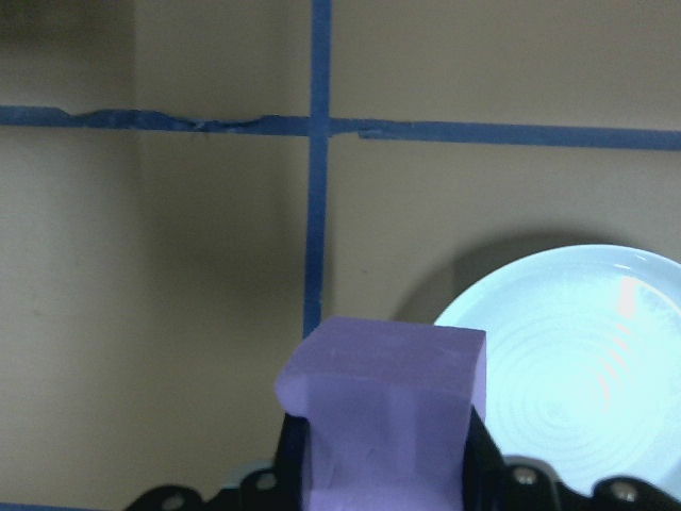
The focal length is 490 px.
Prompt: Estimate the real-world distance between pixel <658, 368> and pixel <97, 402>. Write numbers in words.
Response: Thirty-two centimetres

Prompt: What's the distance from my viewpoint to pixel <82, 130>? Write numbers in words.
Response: Twenty-six centimetres

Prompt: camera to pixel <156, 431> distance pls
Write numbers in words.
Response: Twenty-nine centimetres

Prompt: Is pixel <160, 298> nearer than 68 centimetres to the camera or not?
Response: Yes

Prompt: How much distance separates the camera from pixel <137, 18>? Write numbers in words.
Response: Twenty-five centimetres

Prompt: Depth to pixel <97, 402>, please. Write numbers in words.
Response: Twenty-nine centimetres

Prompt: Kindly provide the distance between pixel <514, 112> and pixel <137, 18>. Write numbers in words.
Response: Twenty centimetres

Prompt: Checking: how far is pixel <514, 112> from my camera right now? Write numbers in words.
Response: Twenty-five centimetres

